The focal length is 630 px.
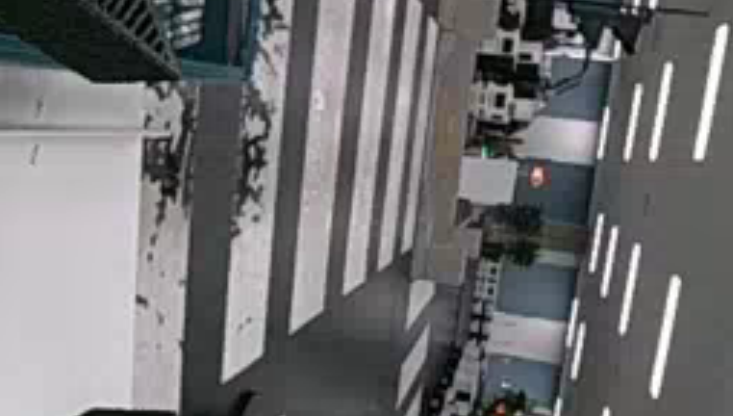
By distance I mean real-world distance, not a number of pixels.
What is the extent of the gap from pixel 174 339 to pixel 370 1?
8.453 feet

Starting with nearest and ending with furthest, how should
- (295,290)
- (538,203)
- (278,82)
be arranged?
(278,82)
(295,290)
(538,203)

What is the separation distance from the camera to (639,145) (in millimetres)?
9258

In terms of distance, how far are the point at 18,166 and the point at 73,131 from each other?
0.175ft

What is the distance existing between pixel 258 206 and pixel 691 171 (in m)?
5.019

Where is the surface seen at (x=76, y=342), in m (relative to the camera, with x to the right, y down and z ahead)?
(-0.266, 0.124, 0.583)

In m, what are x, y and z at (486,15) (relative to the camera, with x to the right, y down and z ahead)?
(1.258, -2.001, 6.593)

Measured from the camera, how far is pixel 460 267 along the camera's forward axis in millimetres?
6843

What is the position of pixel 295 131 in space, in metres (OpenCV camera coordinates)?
(-0.332, -0.362, 3.037)

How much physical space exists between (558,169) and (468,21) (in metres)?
8.823

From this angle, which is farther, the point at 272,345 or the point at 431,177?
the point at 431,177

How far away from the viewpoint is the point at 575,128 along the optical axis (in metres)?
14.397

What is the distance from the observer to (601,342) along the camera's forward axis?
9625 mm

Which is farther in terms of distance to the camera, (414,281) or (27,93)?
(414,281)

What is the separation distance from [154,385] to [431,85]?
15.824 feet

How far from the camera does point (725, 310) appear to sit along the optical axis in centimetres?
445.0

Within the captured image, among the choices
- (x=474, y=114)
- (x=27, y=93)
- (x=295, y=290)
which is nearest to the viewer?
(x=27, y=93)

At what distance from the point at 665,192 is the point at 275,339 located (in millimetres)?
5642

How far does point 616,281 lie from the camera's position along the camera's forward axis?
9459mm

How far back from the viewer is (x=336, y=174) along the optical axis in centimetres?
374.6

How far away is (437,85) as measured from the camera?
262.44 inches

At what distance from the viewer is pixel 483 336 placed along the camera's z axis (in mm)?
15182

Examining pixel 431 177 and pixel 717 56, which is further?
pixel 431 177
